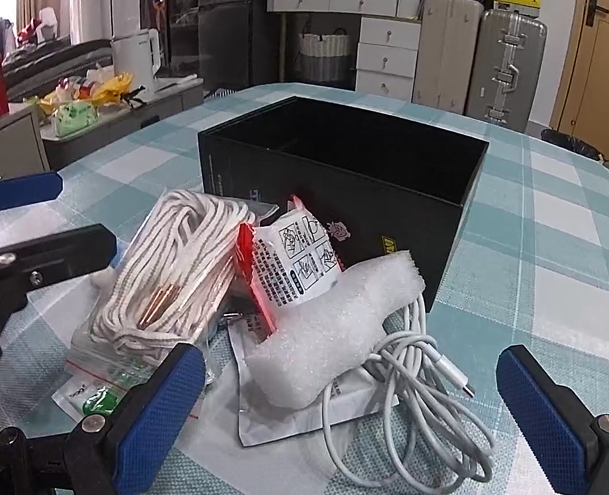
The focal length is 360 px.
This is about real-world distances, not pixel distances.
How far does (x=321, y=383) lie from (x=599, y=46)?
2.459m

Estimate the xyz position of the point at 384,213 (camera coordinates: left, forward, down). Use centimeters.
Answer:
(-4.0, 17.7, -1.7)

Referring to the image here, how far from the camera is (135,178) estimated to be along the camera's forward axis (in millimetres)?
336

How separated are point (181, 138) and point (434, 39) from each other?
1.668m

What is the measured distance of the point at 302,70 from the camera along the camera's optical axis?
205.7cm

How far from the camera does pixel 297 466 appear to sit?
0.431ft

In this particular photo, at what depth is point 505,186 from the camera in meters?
0.335

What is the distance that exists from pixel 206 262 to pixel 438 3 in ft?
6.224

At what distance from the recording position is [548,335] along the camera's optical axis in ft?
0.591

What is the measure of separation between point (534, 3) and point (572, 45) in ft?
1.676

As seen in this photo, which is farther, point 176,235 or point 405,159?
point 405,159

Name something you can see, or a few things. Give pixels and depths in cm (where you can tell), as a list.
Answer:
- bagged white rope (171, 266)
- coiled white cable (415, 404)
- red-and-white packet (293, 266): 16.7 cm

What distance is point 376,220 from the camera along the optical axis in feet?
0.595

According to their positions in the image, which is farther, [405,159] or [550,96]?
[550,96]

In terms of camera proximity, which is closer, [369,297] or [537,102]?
[369,297]

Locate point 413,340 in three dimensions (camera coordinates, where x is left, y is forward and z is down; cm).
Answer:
(-4.6, 14.3, 4.0)

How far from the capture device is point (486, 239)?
260 millimetres

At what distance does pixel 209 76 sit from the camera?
7.733 ft
